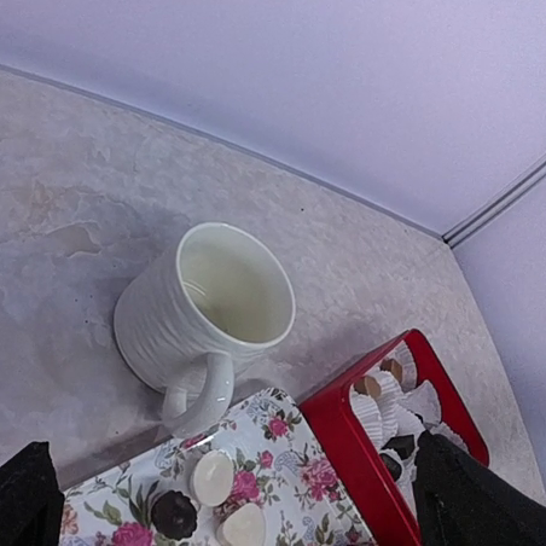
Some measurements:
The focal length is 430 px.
1. Planning a pinch grasp on the white mug: how wide is it (centimeters)?
8.5
2. wondering how long the white mug is
(Unit: centimeters)
12.2
